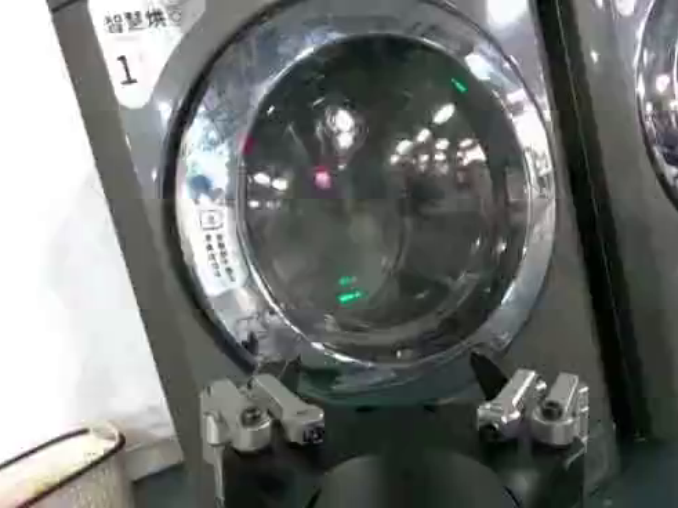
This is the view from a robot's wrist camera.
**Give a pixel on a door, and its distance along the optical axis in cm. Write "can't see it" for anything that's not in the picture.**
(x=355, y=180), 69.2 centimetres

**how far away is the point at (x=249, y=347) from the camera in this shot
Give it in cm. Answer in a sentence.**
The point at (x=249, y=347) sits about 59.3 centimetres away.

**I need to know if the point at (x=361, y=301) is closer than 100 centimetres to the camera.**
Yes

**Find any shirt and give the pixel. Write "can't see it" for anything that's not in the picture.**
can't see it

